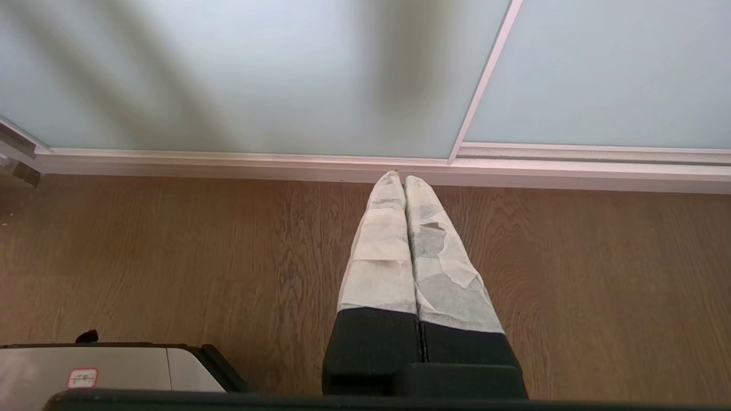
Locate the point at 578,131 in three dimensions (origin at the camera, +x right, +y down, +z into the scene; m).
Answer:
(0.386, -0.138, 0.672)

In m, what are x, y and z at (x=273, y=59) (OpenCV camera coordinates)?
(-0.129, -0.199, 0.498)

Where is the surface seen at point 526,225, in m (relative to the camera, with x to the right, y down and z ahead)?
(0.330, 0.039, 0.767)

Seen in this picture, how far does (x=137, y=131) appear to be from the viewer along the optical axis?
67.2 cm

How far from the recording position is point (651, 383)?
674mm

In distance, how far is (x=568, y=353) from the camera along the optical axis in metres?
0.686

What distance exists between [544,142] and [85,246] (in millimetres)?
944

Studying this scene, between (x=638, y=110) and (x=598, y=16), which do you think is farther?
(x=638, y=110)

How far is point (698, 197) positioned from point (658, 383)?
0.411m

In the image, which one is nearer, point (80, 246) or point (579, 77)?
point (579, 77)

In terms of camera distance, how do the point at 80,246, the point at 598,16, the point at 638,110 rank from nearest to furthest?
the point at 598,16 < the point at 638,110 < the point at 80,246

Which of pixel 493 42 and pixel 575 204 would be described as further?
pixel 575 204

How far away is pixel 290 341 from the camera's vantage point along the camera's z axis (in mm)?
682

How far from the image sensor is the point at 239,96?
1.882 ft

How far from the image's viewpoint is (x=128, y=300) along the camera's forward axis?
706mm

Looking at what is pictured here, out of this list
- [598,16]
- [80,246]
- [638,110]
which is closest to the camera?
[598,16]

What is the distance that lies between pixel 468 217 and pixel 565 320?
0.884ft

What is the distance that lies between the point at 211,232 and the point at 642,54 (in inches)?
31.20

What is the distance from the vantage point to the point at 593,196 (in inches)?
31.19

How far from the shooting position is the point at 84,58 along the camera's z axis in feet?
1.657

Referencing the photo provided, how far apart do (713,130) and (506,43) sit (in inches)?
17.87

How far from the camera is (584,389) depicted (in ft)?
2.184

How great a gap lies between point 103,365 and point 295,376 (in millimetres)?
317
